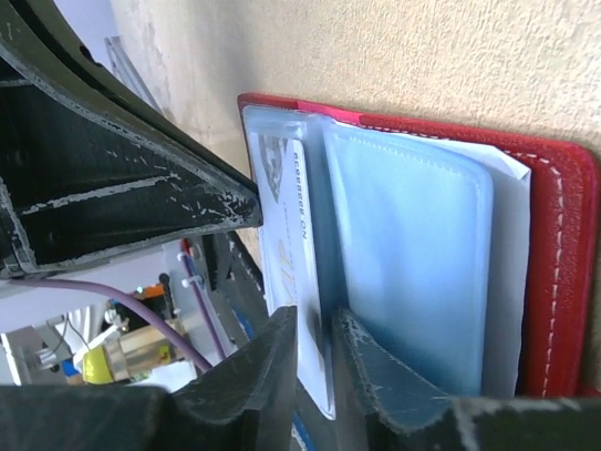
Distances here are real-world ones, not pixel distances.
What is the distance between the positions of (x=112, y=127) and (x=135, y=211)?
0.109 ft

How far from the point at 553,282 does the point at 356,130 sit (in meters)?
0.056

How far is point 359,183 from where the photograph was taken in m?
0.115

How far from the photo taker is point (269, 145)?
0.157 metres

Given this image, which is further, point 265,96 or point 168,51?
point 168,51

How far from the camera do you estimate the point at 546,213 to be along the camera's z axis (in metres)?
0.072

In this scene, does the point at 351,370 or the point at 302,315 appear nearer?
the point at 351,370

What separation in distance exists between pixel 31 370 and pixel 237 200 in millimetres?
1248

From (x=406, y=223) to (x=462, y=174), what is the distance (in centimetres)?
2.2

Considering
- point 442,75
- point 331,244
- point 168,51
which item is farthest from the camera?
point 168,51

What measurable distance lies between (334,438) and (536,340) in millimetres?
160

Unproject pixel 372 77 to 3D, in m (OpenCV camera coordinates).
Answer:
(0.017, -0.034, 0.111)

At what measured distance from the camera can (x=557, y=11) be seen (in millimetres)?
65

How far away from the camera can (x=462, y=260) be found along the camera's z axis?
0.086 m

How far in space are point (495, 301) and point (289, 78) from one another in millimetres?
100

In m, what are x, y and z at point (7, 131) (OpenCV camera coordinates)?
(-0.092, -0.029, 0.153)

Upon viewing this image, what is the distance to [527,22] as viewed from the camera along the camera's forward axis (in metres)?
0.070

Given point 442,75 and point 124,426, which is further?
point 442,75

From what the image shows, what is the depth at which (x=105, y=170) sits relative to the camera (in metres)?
0.167

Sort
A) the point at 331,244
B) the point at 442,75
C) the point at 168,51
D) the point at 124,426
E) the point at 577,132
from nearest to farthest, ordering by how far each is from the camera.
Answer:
the point at 124,426
the point at 577,132
the point at 442,75
the point at 331,244
the point at 168,51

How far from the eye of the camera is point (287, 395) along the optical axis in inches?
4.20

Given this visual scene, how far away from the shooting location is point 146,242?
0.176 metres

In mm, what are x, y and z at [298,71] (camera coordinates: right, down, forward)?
(-1, -47, 147)
